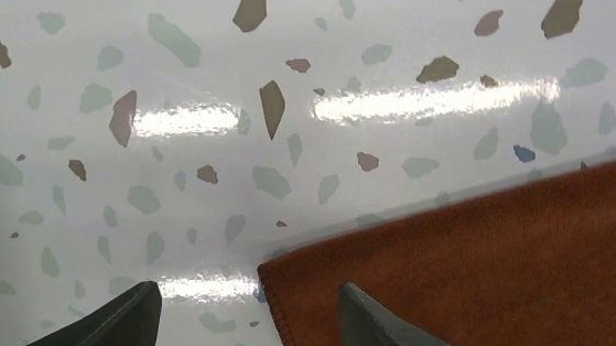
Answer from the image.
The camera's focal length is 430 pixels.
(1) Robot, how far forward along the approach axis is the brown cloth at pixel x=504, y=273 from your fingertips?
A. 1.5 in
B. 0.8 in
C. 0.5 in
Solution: A.
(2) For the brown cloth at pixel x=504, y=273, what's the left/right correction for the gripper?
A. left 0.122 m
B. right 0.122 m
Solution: B.
